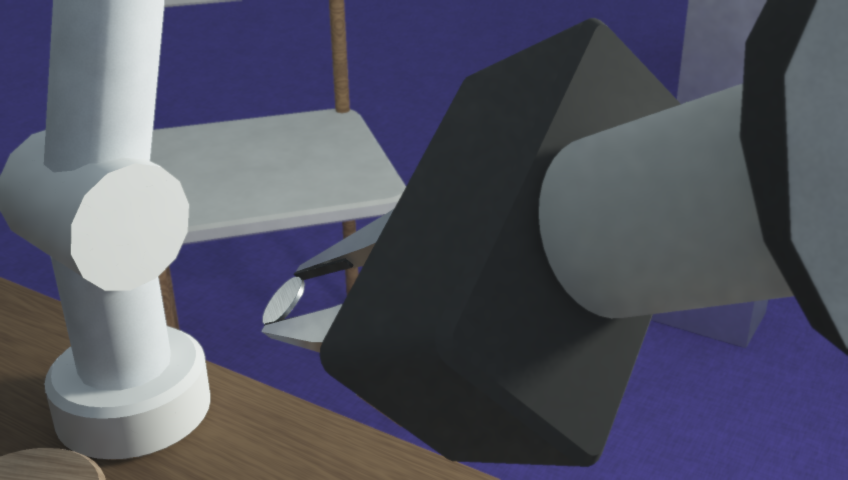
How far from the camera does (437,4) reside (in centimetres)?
421.3

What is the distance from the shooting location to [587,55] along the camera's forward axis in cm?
26.4

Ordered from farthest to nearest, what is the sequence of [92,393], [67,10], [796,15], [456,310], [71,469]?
[92,393] > [67,10] > [71,469] > [456,310] > [796,15]

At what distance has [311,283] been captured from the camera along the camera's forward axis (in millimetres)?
2207

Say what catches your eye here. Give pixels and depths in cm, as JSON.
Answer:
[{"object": "coin", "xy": [284, 300], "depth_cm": 39.7}]

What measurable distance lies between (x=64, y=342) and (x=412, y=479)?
25.2 centimetres

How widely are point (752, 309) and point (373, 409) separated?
768mm

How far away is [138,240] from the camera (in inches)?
18.41

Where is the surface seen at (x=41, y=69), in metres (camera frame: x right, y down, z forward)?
(-1.383, -0.617, 3.526)

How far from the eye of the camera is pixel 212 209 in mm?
1523

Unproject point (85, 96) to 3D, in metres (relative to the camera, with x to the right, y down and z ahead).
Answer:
(-0.154, -0.065, 0.443)

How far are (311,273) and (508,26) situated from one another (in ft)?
11.973

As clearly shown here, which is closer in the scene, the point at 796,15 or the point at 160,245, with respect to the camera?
the point at 796,15

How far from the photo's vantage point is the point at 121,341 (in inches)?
19.52

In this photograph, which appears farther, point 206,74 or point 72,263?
point 206,74

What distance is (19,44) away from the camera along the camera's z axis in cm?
378.9

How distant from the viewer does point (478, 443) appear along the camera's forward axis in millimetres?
261

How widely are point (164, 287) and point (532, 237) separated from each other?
134.5 cm
